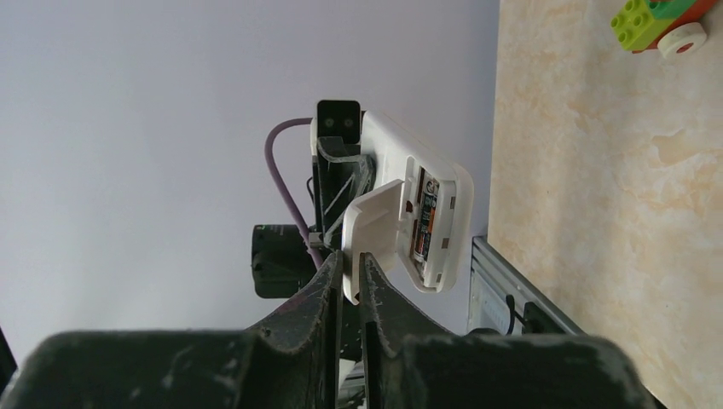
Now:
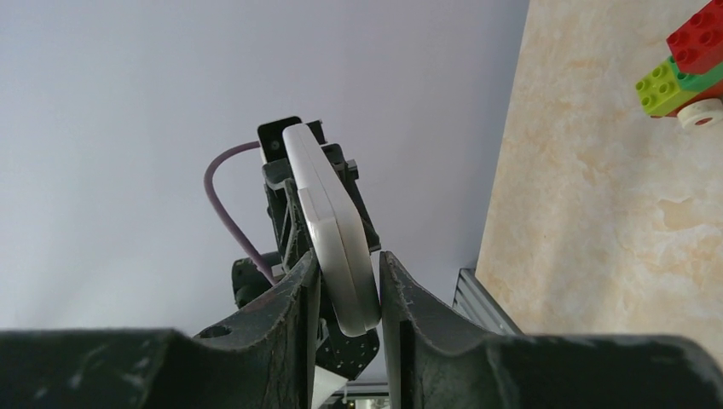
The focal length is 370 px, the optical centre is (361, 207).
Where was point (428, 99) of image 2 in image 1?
[414, 72]
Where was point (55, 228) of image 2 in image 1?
[78, 253]
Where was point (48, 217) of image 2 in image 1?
[70, 244]
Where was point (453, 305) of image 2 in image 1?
[467, 277]
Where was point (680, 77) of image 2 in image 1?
[652, 6]
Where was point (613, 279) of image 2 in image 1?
[618, 224]
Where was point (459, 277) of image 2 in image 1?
[473, 245]
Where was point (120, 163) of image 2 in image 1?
[127, 182]
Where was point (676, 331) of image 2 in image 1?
[684, 266]
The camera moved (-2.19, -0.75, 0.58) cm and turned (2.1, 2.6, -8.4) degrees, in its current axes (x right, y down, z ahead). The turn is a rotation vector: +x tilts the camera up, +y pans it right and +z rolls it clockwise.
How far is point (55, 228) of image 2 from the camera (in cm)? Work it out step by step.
Same point in image 1: (78, 253)
Lens distortion: small
Without the rotation = (78, 253) rotated by (-2.1, -2.6, 8.4) degrees = (45, 224)
Parallax in x = 45 - 55 = -10 px
Pixels from centre = 45 - 361 = -316 px
Depth = (focal length * move right - pixels from centre * move ahead) / parallax = (370 * (-2.19) - (-316) * 0.58) / (-10) = (-810.3 - (-183.28)) / (-10) = -627.02 / (-10) = 62.7 cm
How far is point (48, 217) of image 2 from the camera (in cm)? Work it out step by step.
Same point in image 1: (70, 244)
Lens distortion: small
Without the rotation = (70, 244) rotated by (-2.1, -2.6, 8.4) degrees = (38, 213)
Parallax in x = 38 - 48 = -10 px
Pixels from centre = 38 - 361 = -323 px
Depth = (focal length * move right - pixels from centre * move ahead) / parallax = (370 * (-2.19) - (-323) * 0.58) / (-10) = (-810.3 - (-187.34)) / (-10) = -622.96 / (-10) = 62.3 cm
